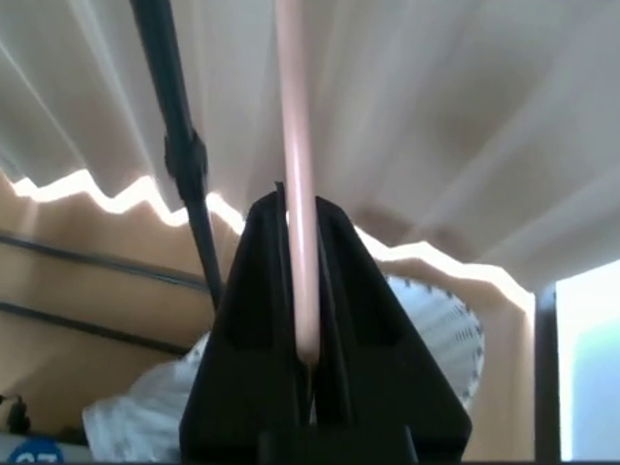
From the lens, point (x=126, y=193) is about 43 in away.
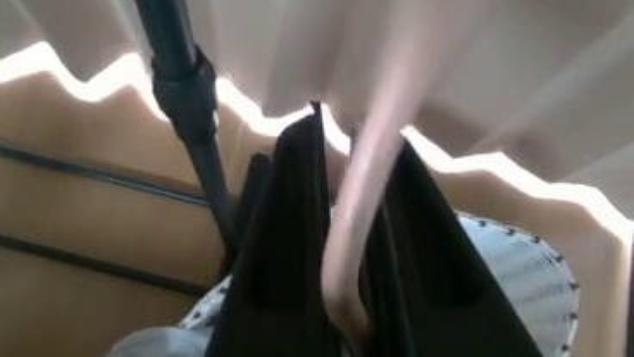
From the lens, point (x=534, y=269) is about 26 in away.
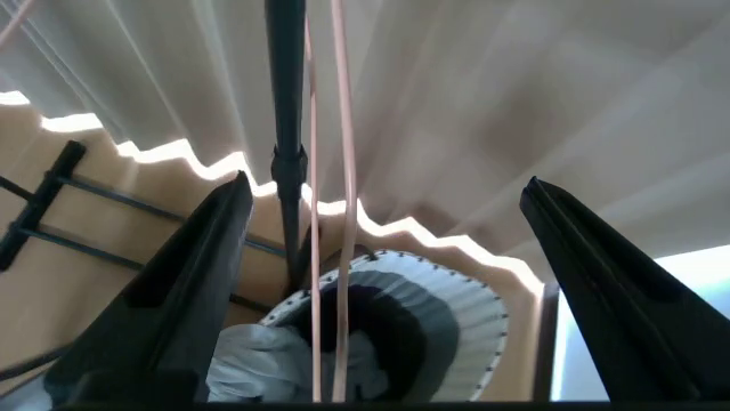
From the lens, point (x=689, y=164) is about 23 in away.
